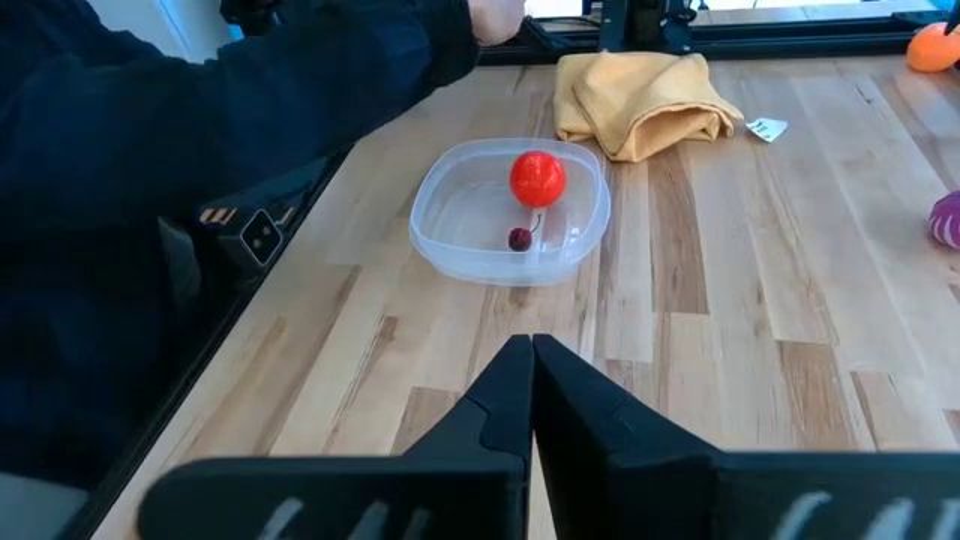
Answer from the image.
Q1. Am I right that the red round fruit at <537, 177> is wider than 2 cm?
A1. yes

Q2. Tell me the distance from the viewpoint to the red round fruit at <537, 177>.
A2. The distance between the lens and the red round fruit at <537, 177> is 45.6 cm.

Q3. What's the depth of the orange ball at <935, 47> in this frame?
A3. The distance from the camera to the orange ball at <935, 47> is 58.8 cm.

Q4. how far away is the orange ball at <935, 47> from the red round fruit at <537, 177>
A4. The vector from the red round fruit at <537, 177> to the orange ball at <935, 47> has a length of 54.7 cm.

